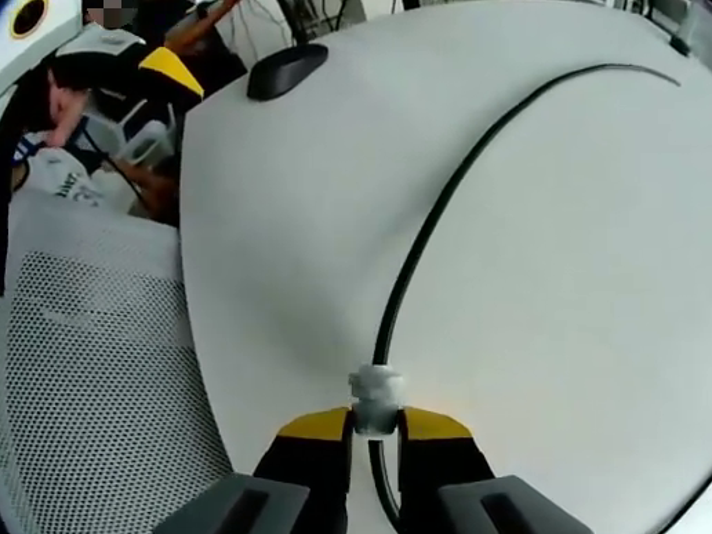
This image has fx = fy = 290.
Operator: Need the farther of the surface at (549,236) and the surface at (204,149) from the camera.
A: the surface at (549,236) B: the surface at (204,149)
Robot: B
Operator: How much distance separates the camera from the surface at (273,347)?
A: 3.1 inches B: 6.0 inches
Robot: B
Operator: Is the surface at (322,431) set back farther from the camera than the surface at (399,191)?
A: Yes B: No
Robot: B
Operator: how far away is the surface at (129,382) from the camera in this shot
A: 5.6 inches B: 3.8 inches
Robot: A
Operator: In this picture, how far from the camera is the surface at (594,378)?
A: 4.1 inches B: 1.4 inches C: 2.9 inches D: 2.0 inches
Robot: A
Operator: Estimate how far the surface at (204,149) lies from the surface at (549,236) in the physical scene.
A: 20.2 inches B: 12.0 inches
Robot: B
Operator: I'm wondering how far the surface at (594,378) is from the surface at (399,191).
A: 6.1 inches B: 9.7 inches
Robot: A
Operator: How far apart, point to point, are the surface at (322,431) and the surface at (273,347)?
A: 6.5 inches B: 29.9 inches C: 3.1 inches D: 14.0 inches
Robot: C
